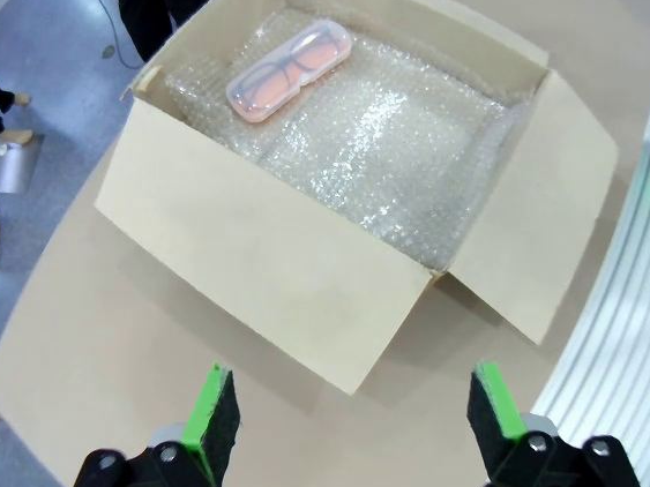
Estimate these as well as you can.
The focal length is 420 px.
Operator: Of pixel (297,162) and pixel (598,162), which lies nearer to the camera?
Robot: pixel (598,162)
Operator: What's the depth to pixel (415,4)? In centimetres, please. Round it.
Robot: 40 centimeters
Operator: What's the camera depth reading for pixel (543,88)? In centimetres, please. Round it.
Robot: 35 centimeters
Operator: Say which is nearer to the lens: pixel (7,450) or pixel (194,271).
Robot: pixel (194,271)
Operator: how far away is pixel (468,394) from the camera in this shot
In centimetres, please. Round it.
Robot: 39 centimeters
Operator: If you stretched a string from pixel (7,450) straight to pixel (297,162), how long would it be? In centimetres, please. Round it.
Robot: 191 centimeters
